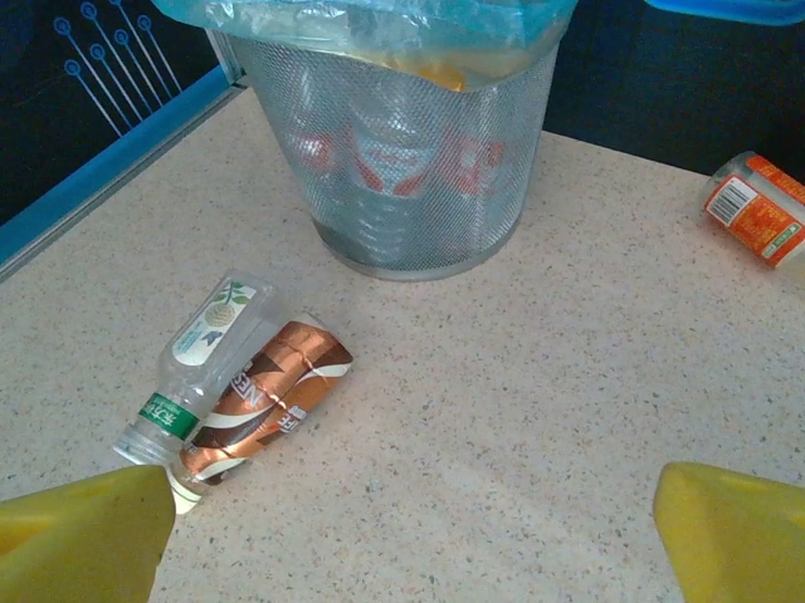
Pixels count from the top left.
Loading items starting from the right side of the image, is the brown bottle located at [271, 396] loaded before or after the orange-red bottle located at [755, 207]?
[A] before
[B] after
[B]
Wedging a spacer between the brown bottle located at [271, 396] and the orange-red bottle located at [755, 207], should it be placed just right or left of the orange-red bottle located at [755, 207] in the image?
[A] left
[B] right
[A]
